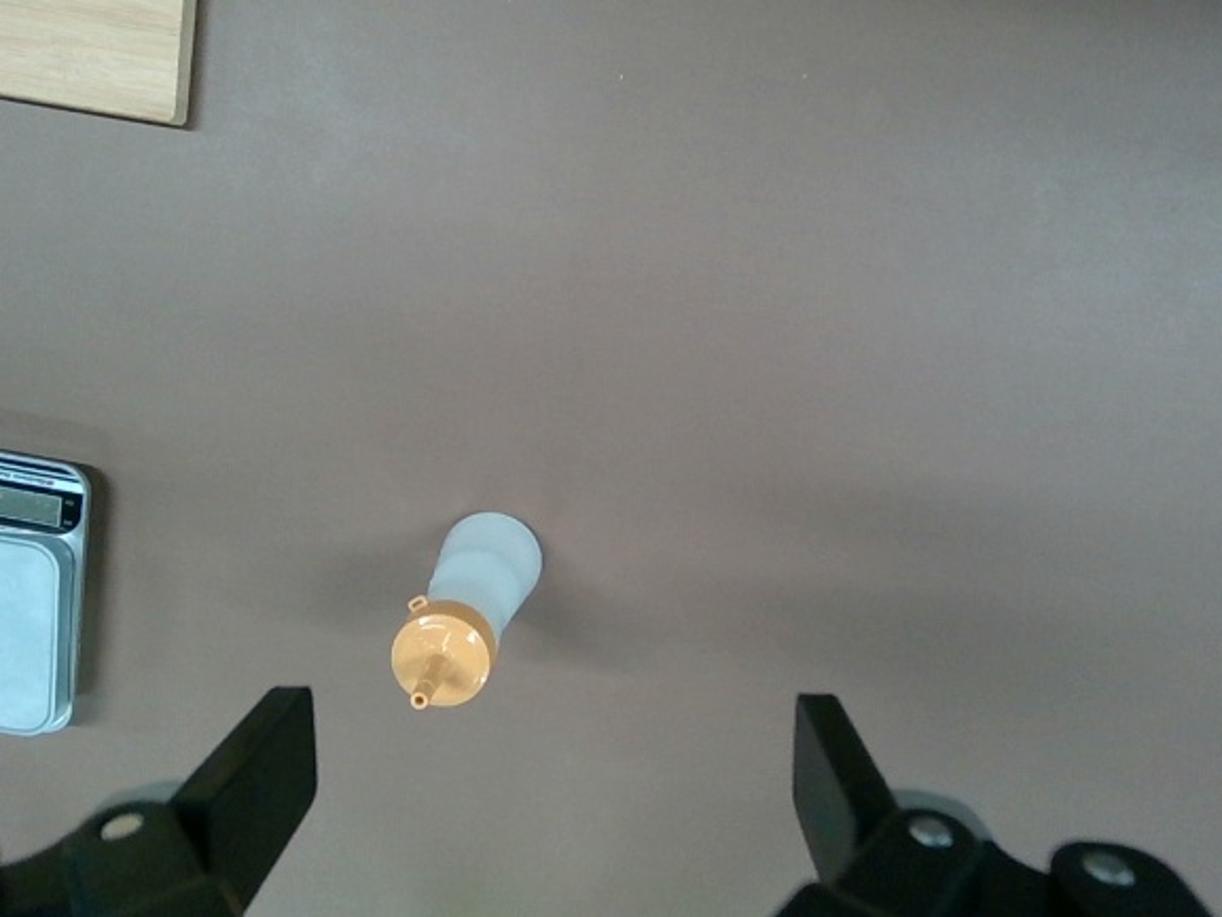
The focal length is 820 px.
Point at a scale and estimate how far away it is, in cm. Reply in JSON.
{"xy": [9, 513], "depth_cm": 56.2}
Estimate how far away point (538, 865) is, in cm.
62.8
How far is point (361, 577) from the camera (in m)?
0.59
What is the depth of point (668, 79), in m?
0.53
